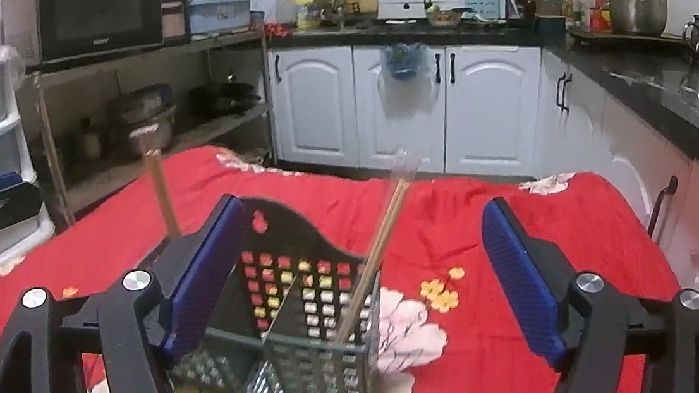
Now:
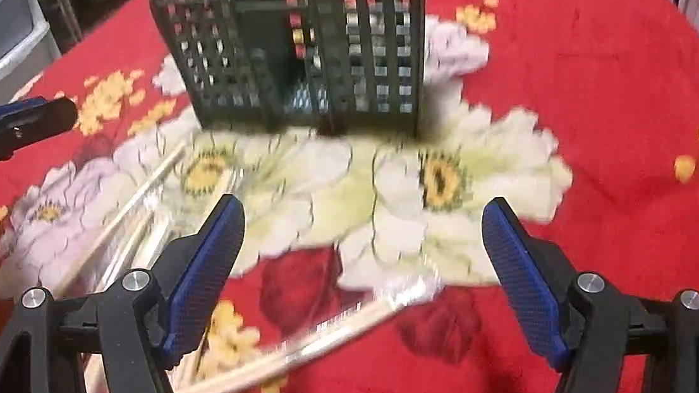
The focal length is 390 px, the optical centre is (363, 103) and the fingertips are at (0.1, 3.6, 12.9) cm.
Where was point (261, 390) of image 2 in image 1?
out of view
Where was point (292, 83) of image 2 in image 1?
[254, 374]
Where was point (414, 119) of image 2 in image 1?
out of view
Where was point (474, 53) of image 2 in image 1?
[430, 346]
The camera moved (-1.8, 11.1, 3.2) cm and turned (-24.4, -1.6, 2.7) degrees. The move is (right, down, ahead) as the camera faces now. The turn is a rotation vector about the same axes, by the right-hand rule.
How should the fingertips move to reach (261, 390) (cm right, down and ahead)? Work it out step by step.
Same point in image 1: out of view, so can't triangulate
Depth by eye ≈ 13.4 cm
Right of the camera ≈ -4.5 cm
Down from the camera ≈ 12.8 cm
Offset = (right, down, depth) − fingertips = (-4.5, 12.8, 13.4) − (0.1, 3.6, 12.9) = (-4.6, 9.2, 0.5) cm
Between the fingers? no
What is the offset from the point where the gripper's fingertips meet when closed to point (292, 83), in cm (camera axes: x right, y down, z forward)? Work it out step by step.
Same point in image 1: (254, 374)
Lens distortion: too large to triangulate
Depth by eye ≈ 27.3 cm
Right of the camera = (x − centre x) × depth / focal length = (292 − 363) × 27.3 / 390 = -5.0 cm
Down from the camera = (y − centre y) × depth / focal length = (83 − 103) × 27.3 / 390 = -1.4 cm
Offset = (right, down, depth) − fingertips = (-5.0, -1.4, 27.3) − (0.1, 3.6, 12.9) = (-5.1, -5.0, 14.4) cm
Between the fingers? no
